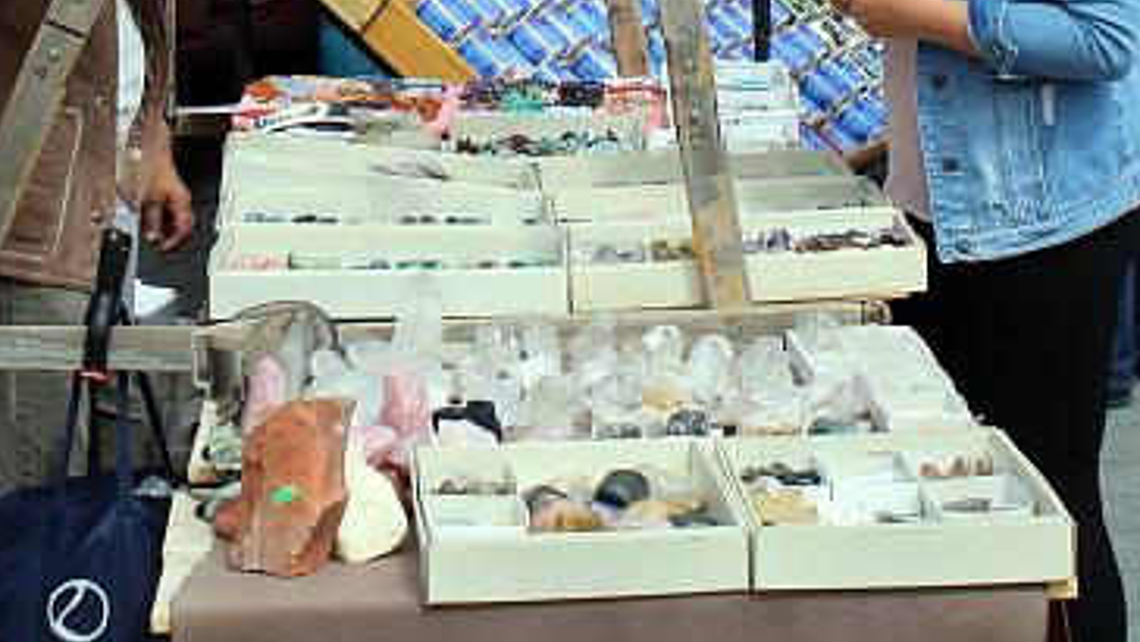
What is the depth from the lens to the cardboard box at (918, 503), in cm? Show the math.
Edges: (745, 510), (1069, 516)
True span across the line of sight: about 34.2 cm
Span in the image = sqrt((1069 - 745)^2 + (516 - 510)^2) = 324 px
Focal length: about 2870 px
Distance = focal length * true span / span in the image = 2870 * 34.2 / 324 = 302.9 cm
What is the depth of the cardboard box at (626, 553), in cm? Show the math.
Edges: (414, 523), (751, 523)
True span across the line of sight: about 35.2 cm
Span in the image = 751 - 414 = 337 px
Distance = focal length * true span / span in the image = 2870 * 35.2 / 337 = 299.8 cm
